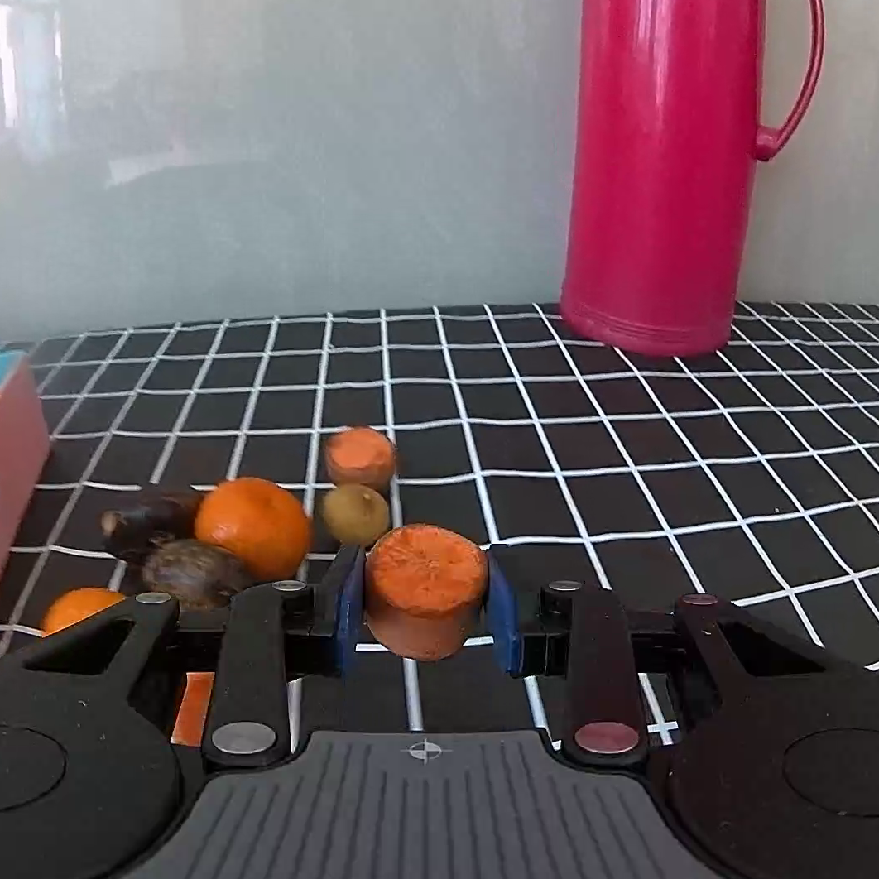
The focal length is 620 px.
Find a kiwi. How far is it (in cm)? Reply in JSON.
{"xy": [354, 512], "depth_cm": 23.4}
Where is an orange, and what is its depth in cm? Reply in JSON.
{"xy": [258, 520], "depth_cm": 20.8}
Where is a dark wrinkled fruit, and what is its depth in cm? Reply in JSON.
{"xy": [134, 531], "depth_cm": 21.2}
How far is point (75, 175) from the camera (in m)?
0.408
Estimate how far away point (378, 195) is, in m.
0.449
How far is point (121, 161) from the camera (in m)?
0.410
